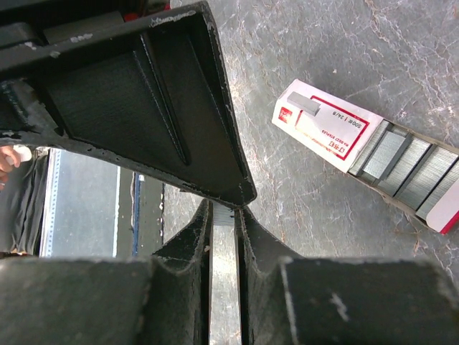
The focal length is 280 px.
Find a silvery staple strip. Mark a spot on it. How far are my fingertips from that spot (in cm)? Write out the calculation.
Where the fingertips would meet: pixel (224, 207), depth ≈ 14.9 cm
Silvery staple strip: pixel (434, 165), depth ≈ 14.8 cm
Ahead = object depth − fingertip depth = 14.8 − 14.9 = -0.1 cm
Right of the fingertips ≈ 11.2 cm
Down from the fingertips ≈ -2.2 cm
Total distance = √(ahead² + right² + down²) = √((-0.1)² + 11.2² + (-2.2)²) = 11.4 cm
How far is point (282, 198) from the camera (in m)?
0.217
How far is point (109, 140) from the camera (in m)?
0.095
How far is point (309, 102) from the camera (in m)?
0.189
